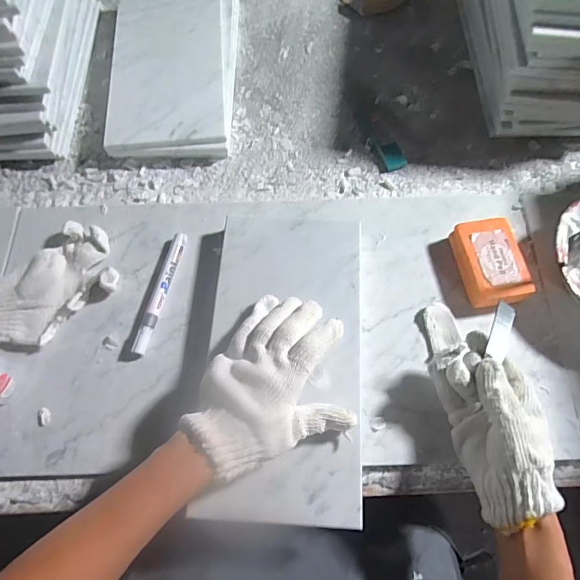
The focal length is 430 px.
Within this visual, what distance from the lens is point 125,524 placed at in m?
0.29

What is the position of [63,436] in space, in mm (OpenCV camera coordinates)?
(-225, 146, 424)

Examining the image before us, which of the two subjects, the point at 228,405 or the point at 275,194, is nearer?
the point at 228,405

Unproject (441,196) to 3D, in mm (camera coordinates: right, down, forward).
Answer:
(190, -118, 536)

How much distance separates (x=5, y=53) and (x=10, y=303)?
26.2 cm

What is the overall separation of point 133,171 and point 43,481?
373 mm

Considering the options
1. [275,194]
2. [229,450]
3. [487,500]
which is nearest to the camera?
[229,450]

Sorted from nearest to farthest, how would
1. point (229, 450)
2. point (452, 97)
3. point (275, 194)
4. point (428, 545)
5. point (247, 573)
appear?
point (229, 450), point (247, 573), point (428, 545), point (275, 194), point (452, 97)

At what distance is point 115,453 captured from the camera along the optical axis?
0.42m

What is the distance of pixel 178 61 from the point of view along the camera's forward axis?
0.58 metres

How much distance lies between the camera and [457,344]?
1.444 feet

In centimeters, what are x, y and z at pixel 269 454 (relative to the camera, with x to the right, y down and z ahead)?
(-1.7, 13.3, 34.5)

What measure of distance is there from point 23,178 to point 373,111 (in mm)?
478

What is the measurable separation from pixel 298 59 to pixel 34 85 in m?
0.36

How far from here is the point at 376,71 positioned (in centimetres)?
62.7

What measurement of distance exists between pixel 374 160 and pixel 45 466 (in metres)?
0.51

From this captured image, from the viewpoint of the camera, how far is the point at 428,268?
48.7 cm

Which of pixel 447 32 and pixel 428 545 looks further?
pixel 447 32

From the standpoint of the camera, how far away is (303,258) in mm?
463

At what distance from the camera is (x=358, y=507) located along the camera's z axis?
1.218ft

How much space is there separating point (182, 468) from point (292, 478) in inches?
4.17

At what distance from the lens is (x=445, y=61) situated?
63.7 centimetres

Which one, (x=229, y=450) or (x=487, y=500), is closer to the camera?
(x=229, y=450)
